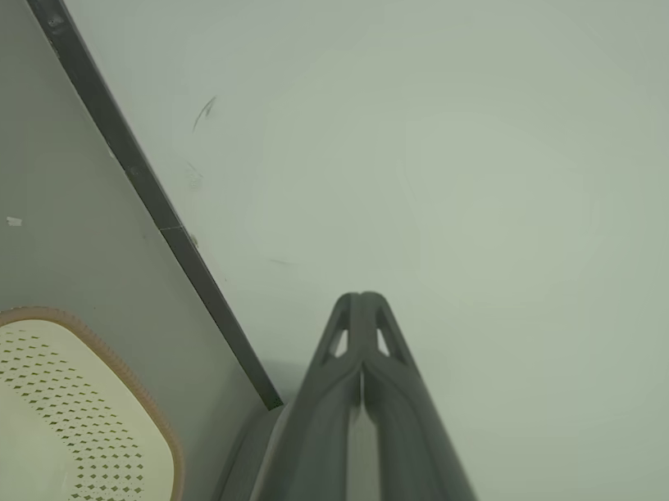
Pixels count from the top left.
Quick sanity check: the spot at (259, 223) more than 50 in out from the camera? no
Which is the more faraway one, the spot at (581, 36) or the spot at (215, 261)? spot at (215, 261)
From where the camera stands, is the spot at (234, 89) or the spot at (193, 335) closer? spot at (234, 89)
